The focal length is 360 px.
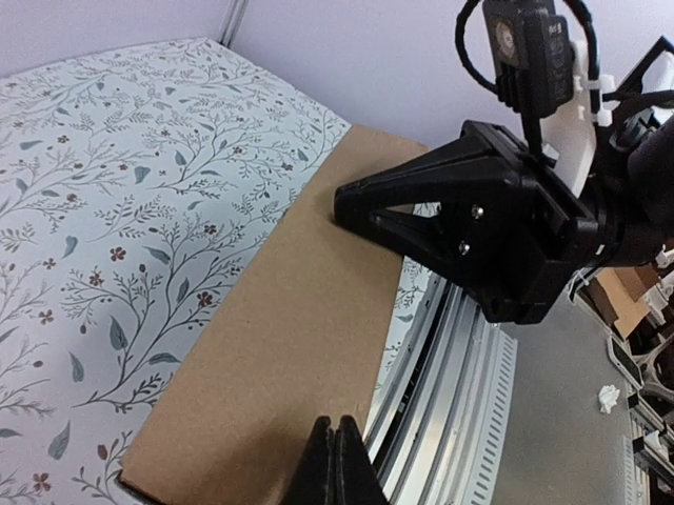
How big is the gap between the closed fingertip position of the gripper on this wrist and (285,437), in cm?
1.4

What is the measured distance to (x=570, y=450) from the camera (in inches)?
14.71

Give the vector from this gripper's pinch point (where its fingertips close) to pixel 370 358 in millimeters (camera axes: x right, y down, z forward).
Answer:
(13, -14, 29)

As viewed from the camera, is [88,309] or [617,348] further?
[617,348]

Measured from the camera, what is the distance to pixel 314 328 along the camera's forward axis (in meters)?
0.12

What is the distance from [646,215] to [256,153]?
0.47 m

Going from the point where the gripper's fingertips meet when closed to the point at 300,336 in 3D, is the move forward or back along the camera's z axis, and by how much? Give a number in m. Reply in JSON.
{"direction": "forward", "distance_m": 0.028}

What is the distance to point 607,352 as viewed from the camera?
602 mm

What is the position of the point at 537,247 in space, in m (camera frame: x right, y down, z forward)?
(0.087, 0.000, 0.137)

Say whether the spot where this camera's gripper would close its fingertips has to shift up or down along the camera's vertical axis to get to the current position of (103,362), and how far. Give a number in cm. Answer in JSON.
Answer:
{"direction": "down", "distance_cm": 3.7}

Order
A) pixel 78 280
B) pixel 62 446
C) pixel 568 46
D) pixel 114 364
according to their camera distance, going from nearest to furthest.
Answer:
pixel 568 46 → pixel 62 446 → pixel 114 364 → pixel 78 280

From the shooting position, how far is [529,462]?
33.7 cm

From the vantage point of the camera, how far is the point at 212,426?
89 mm

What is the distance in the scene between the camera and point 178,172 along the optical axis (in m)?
0.40

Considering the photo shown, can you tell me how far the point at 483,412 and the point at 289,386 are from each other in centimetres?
35.0

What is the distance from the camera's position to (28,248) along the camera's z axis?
25.1 centimetres

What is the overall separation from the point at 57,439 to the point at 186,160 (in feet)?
1.15

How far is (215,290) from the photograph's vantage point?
0.33m

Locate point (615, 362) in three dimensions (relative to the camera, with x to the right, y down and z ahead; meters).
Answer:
(0.608, 0.249, 0.582)

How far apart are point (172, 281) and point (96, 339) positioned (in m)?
0.09

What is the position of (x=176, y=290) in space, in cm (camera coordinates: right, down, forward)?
(-14.3, 4.0, 30.5)

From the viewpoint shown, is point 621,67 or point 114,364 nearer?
point 114,364

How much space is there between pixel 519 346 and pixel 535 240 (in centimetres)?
41.2

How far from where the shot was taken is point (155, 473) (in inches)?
2.88

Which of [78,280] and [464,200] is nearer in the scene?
[464,200]

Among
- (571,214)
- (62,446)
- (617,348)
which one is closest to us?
(571,214)

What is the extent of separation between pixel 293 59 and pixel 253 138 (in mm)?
357
